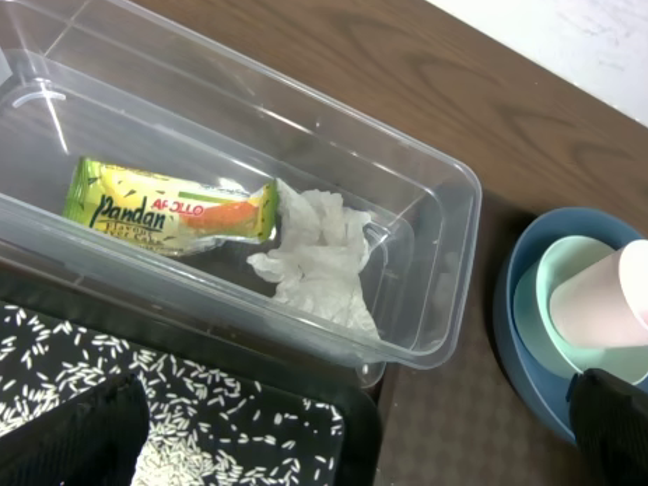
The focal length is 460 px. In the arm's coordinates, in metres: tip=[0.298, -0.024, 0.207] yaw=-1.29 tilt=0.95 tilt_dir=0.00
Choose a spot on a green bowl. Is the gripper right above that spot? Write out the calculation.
Green bowl: pixel (574, 252)
Where the gripper would land: (225, 426)
Gap right in the picture ~ 0.253 m
Gap up in the picture ~ 0.134 m
Picture right, in the arm's axes = (cos(yaw), sin(yaw)) = (cos(-1.29), sin(-1.29)) = (0.277, -0.961)
Picture up, in the arm's axes = (-sin(yaw), cos(yaw)) = (0.961, 0.277)
Move = gap right * picture right + gap up * picture up = 0.253 * (0.277, -0.961) + 0.134 * (0.961, 0.277) = (0.199, -0.206) m
New position = tip + move = (0.298, -0.024) + (0.199, -0.206) = (0.497, -0.230) m
Distance to move = sqrt(0.199**2 + (-0.206)**2) = 0.286 m
Lined up (within 0.02 m)? 0.286 >= 0.02, so no
